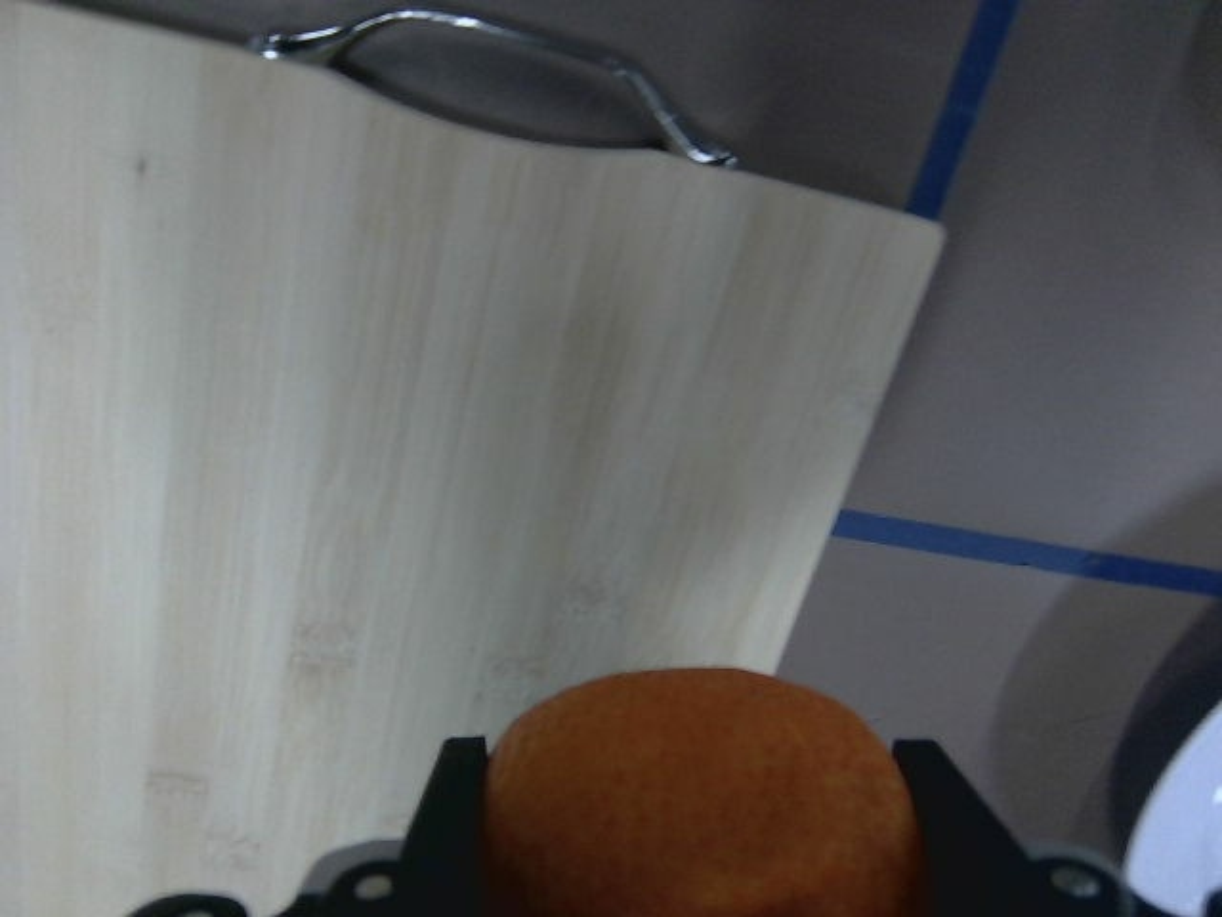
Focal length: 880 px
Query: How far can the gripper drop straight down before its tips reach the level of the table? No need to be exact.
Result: Approx. 0.12m
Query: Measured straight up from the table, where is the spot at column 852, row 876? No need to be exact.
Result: Approx. 0.16m
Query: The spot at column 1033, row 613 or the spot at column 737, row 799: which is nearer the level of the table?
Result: The spot at column 1033, row 613
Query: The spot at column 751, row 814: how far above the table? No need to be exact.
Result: Approx. 0.15m
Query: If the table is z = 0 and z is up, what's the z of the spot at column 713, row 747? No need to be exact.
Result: Approx. 0.14m
